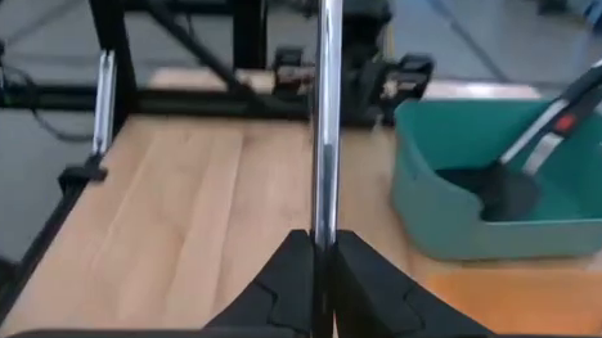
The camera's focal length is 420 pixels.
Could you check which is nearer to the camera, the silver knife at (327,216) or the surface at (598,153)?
silver knife at (327,216)

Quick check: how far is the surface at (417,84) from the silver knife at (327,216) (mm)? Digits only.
425

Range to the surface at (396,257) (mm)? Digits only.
485

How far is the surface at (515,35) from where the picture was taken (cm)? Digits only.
370.1

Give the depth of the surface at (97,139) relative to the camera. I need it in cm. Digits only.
62.0

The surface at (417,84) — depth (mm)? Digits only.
492

